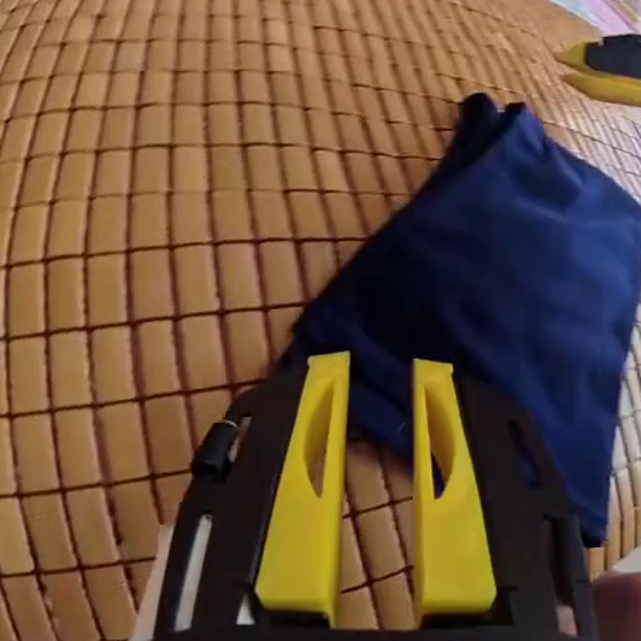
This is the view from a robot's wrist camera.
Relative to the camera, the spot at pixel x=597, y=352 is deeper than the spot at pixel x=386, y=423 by 4.9 centimeters.
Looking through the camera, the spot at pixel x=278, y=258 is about 21.5 centimeters away.
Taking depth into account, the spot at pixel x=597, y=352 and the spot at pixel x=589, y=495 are 10.4 centimeters apart.
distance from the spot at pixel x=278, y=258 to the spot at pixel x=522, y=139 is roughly 22.3 centimeters
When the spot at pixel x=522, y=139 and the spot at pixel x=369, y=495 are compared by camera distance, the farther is the spot at pixel x=522, y=139.
